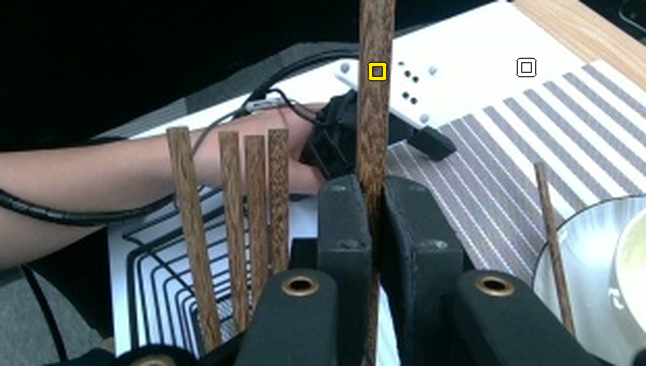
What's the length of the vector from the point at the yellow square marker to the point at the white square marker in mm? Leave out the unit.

438

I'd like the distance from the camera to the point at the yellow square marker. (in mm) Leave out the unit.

90

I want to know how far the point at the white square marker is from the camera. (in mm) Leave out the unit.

466

